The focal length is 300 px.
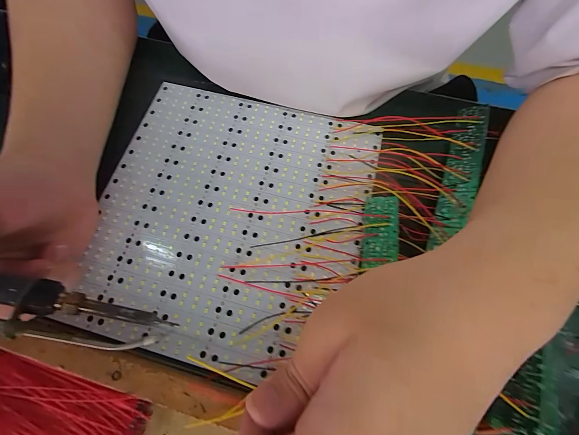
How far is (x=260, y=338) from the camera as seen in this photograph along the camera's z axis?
0.220 metres

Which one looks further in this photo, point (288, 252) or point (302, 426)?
point (288, 252)

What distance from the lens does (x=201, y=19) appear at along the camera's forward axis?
9.93 inches

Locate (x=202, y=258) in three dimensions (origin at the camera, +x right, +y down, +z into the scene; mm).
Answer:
(-71, 33, 240)

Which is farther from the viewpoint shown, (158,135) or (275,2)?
(158,135)

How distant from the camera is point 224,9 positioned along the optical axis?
247 mm

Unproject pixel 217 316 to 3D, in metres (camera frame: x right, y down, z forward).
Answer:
(-0.055, 0.075, 0.225)

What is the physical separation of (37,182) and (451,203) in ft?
0.975

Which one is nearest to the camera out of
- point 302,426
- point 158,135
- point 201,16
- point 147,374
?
point 302,426

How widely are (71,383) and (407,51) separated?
34.0 centimetres

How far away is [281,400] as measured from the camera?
14.0 centimetres

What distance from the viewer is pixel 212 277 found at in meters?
0.235

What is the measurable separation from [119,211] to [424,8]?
28.5 centimetres

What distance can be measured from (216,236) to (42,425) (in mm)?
164

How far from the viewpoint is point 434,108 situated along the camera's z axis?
1.008 ft

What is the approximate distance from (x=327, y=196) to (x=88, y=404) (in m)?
0.227

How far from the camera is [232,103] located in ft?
0.983

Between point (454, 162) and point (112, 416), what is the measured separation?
1.044 ft

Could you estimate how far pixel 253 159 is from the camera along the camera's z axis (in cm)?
27.6

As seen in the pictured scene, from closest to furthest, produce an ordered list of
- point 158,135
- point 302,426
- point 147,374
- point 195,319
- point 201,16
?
point 302,426 → point 147,374 → point 195,319 → point 201,16 → point 158,135

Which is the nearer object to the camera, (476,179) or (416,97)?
(476,179)

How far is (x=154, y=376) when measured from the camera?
0.638ft

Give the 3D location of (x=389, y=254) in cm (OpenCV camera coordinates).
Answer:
(7.4, 2.8, 22.6)
